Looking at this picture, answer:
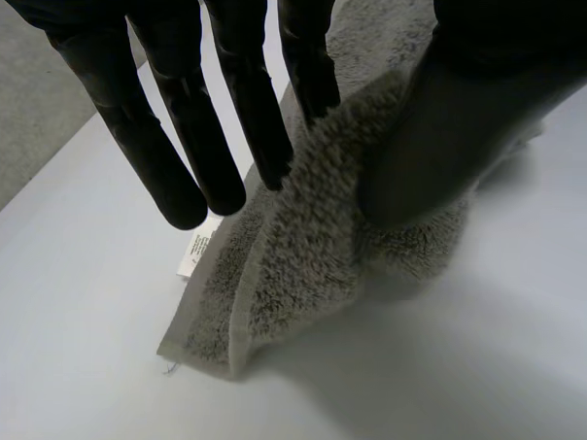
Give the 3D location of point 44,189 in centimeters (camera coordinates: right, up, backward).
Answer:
(-36.9, 4.4, -56.0)

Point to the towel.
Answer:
(302,272)

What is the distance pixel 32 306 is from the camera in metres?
0.398

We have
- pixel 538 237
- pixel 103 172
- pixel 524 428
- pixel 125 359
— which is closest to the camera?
pixel 524 428

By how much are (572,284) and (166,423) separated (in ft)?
0.891

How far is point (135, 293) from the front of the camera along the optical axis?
0.341m

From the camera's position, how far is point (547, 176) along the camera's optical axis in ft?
0.873

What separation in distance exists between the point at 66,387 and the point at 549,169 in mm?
411

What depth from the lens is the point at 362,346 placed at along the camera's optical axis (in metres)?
0.239

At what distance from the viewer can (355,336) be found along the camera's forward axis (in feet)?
0.800

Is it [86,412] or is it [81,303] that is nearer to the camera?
[86,412]

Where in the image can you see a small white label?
[198,253]

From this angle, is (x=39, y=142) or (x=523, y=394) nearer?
(x=523, y=394)

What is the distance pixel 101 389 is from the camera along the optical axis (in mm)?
294

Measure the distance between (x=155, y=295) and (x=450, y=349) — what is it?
0.783 ft

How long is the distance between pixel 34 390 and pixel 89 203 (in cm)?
22.0

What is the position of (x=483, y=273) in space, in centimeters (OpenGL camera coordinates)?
(12.0, -3.4, -24.0)

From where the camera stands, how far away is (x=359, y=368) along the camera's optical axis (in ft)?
0.762

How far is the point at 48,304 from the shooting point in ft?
1.268
